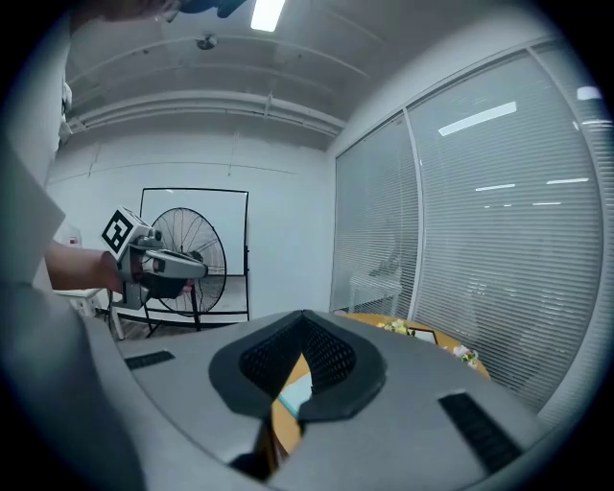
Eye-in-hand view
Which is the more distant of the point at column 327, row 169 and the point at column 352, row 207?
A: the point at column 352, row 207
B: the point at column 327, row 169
B
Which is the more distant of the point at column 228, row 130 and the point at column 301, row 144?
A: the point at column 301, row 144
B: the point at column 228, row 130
A
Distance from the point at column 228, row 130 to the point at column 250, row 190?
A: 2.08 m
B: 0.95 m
B
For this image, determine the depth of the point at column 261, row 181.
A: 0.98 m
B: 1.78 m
B
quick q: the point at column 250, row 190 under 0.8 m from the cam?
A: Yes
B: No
B
